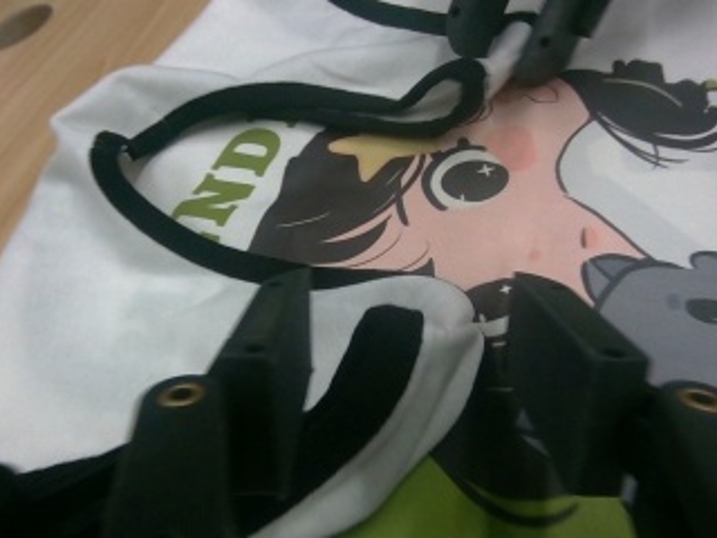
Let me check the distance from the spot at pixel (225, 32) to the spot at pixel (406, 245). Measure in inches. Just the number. 6.4
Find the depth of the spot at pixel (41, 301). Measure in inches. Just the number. 6.6
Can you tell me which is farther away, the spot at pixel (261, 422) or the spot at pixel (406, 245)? spot at pixel (406, 245)
